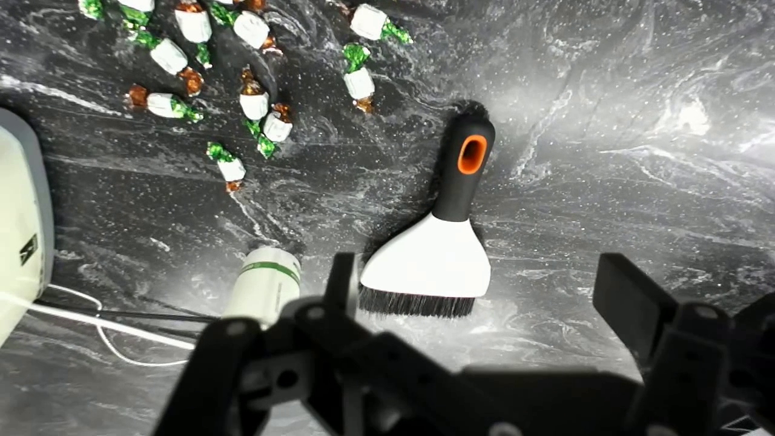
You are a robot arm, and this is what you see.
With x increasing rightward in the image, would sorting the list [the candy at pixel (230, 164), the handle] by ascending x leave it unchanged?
Yes.
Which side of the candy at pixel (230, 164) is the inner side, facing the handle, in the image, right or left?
Right.
